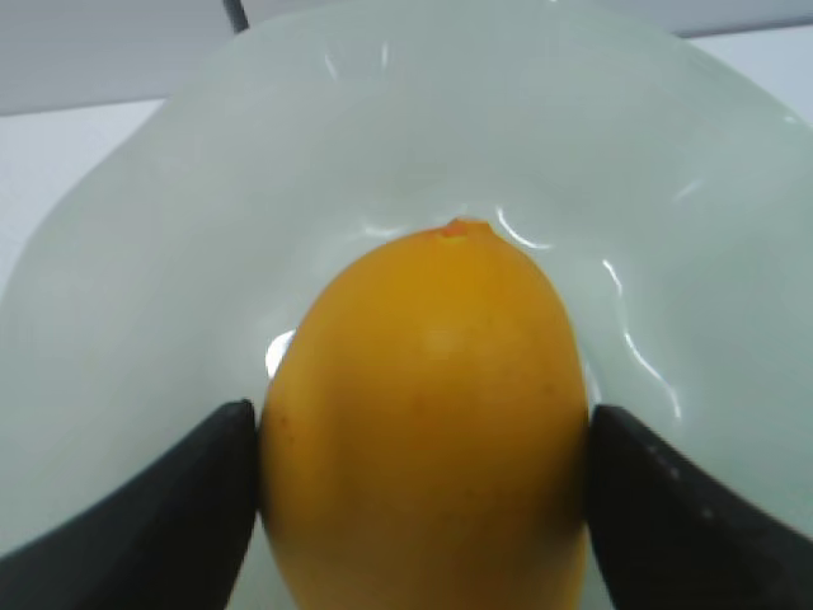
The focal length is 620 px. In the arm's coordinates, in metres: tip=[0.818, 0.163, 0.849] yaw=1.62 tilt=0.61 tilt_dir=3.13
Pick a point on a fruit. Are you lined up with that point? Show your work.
Fruit: pixel (424, 421)
Where the gripper would land if it went straight down: (420, 468)
Error right in the image ≈ -0.001 m
Error up in the image ≈ 0.008 m
Image right, in the arm's axes = (cos(yaw), sin(yaw)) = (cos(1.62), sin(1.62)) = (-0.049, 0.999)
Image up, in the arm's axes = (-sin(yaw), cos(yaw)) = (-0.999, -0.049)
Move = error right * image right + error up * image up = -0.001 * (-0.049, 0.999) + 0.008 * (-0.999, -0.049) = (-0.008, -0.001) m
Goal = tip + move = (0.818, 0.163) + (-0.008, -0.001) = (0.810, 0.162) m
Length of the move = sqrt((-0.008)^2 + (-0.001)^2) = 0.008 m
Lined up (within 0.02 m)? 0.008 < 0.02, so yes
